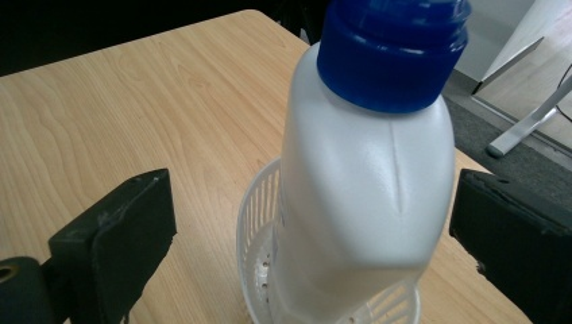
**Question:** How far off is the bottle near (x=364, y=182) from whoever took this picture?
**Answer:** The distance between the lens and the bottle near (x=364, y=182) is 7.3 centimetres.

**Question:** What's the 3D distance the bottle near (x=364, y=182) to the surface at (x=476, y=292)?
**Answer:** From the bottle near (x=364, y=182) to the surface at (x=476, y=292) it is 25.7 centimetres.

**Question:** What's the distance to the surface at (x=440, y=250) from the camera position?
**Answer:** The distance from the camera to the surface at (x=440, y=250) is 27.7 centimetres.

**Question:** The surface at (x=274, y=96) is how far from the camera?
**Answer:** The scene depth at the surface at (x=274, y=96) is 40.3 centimetres.

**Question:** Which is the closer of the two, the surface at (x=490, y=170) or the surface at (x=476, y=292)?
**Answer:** Of the surface at (x=490, y=170) and the surface at (x=476, y=292), the lower depth value goes to the surface at (x=476, y=292).

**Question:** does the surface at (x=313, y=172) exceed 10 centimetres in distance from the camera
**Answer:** nope

